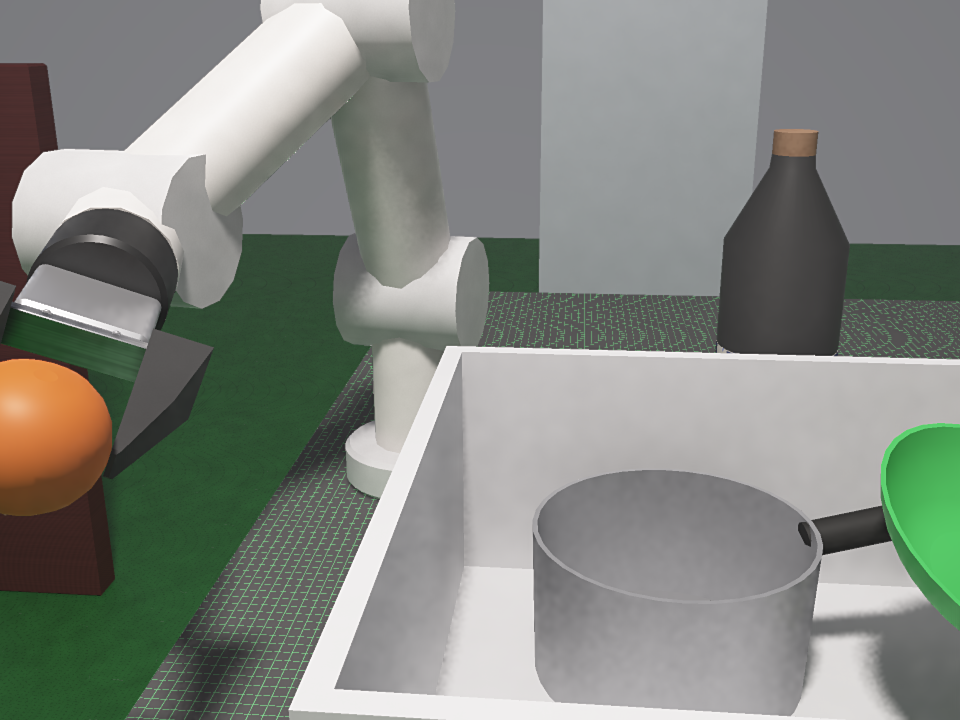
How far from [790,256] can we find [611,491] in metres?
0.203

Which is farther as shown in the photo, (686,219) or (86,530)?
(686,219)

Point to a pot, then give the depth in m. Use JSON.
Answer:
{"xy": [686, 560], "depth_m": 0.699}

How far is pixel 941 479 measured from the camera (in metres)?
0.600

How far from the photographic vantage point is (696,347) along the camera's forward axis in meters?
1.267

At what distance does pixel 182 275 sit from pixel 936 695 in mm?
521

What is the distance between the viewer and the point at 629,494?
2.258 ft

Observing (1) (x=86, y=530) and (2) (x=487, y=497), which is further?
(1) (x=86, y=530)

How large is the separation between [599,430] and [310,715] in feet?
1.326

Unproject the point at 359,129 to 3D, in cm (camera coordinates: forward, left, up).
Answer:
(72.8, 8.7, 16.6)

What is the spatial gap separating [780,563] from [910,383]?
151mm

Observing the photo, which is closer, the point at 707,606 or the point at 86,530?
the point at 707,606

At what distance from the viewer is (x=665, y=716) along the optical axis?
0.330 m

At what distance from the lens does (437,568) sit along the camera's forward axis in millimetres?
603

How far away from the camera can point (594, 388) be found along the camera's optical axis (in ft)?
2.290

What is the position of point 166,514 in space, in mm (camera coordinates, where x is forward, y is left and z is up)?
(2235, 691, -341)

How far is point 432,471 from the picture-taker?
570 millimetres

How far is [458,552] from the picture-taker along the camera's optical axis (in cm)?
71.2
